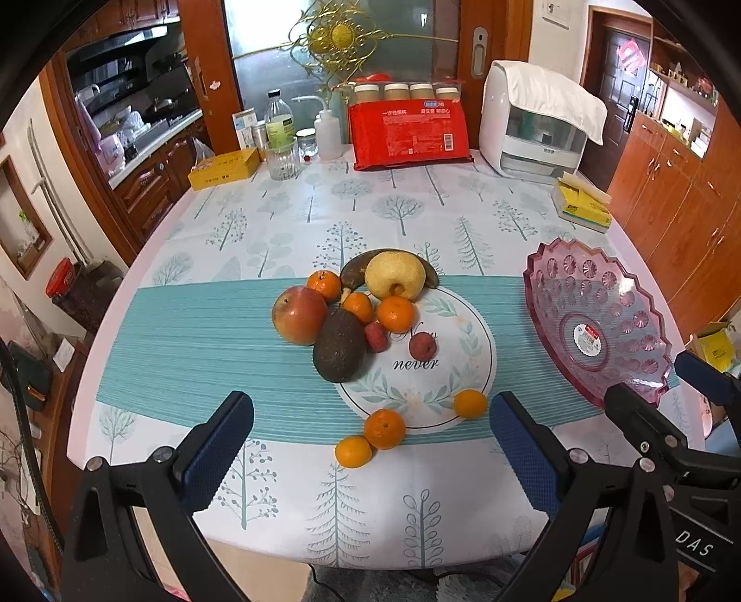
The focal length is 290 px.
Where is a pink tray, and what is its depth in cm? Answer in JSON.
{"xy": [598, 324], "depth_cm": 33.1}
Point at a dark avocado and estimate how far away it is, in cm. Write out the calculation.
Location: (341, 346)
Endpoints: (326, 379), (355, 315)
Apparent size = √((355 − 326)² + (379 − 315)²) = 70 px
Physical size ≈ 7.4 cm
Distance = focal length × physical size ÷ apparent size = 290 × 7.4 ÷ 70 = 30.7 cm
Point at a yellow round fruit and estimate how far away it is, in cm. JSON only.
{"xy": [469, 404], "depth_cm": 26.4}
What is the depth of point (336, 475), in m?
0.250
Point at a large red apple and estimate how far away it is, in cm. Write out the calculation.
Location: (299, 310)
Endpoints: (286, 340), (310, 288)
Apparent size = √((310 − 286)² + (340 − 288)²) = 57 px
Physical size ≈ 6.5 cm
Distance = focal length × physical size ÷ apparent size = 290 × 6.5 ÷ 57 = 33.1 cm
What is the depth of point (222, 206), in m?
0.533
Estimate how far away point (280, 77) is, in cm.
53.7
